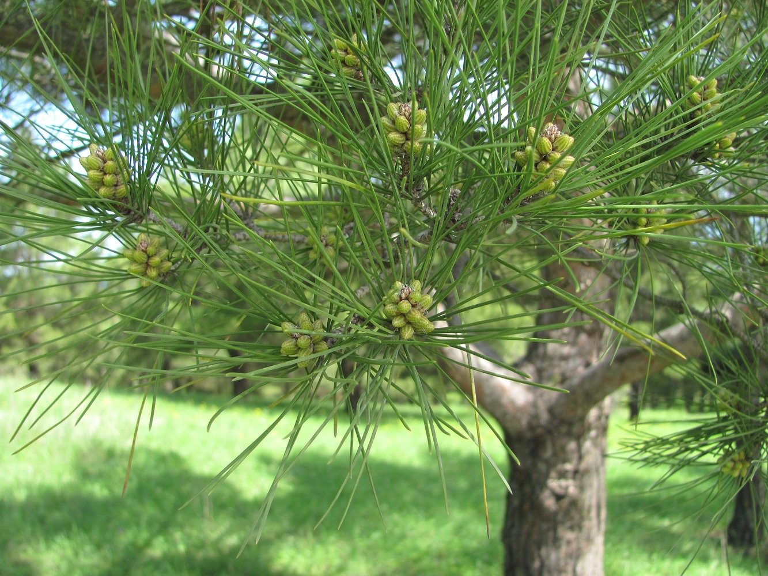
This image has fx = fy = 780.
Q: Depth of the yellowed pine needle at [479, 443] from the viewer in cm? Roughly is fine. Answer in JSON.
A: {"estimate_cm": 40}
